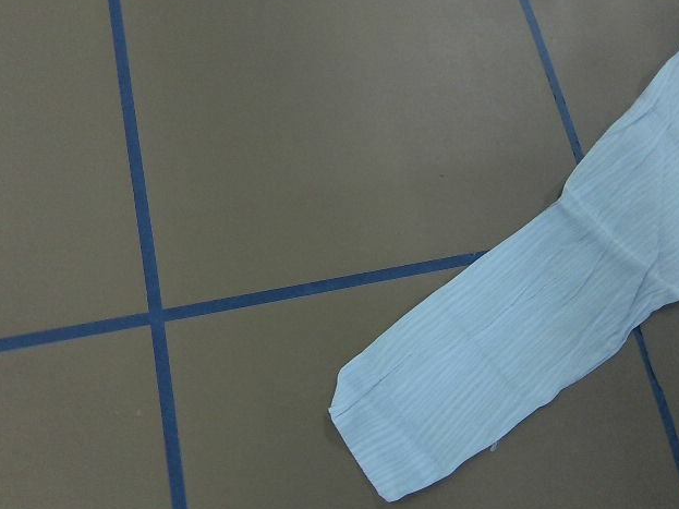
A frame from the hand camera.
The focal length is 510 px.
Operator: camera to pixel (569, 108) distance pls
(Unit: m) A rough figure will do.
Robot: Its depth is about 0.50m.
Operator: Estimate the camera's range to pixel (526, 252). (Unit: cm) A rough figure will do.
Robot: I'd say 45cm.
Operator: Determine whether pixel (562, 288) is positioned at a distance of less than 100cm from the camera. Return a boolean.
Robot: true
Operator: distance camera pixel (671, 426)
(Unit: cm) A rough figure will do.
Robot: Maybe 44cm.
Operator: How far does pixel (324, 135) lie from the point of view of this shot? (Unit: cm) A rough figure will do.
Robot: Maybe 45cm.
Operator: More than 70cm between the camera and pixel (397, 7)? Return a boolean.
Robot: false
